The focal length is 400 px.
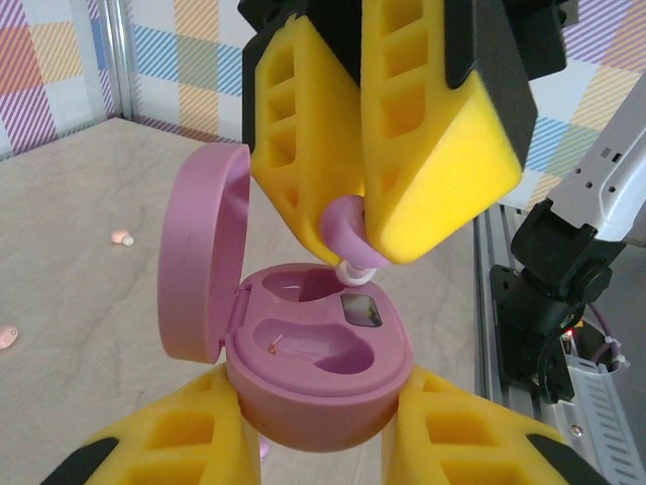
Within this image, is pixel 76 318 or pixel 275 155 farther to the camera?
pixel 76 318

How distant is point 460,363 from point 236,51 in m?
0.642

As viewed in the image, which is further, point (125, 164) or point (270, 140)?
point (125, 164)

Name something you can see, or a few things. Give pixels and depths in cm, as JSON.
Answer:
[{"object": "case", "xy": [318, 375], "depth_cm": 6.9}]

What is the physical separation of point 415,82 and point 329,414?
0.066 meters

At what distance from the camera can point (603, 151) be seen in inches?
13.52

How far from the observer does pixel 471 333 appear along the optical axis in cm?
44.5

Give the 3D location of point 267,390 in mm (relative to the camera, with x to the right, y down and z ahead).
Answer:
(-8, 25, 67)

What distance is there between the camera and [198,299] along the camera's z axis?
6.2 cm

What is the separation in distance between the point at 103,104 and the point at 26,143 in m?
0.186

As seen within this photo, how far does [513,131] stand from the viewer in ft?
0.285

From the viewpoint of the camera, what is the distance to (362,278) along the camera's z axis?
0.102 metres

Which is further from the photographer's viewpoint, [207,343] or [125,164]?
[125,164]

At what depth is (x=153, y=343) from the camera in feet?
1.222

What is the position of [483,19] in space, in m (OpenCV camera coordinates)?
(0.033, -0.044, 0.077)

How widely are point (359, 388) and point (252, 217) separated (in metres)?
0.513

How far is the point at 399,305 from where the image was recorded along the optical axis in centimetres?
46.5

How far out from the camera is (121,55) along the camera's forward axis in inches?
29.86
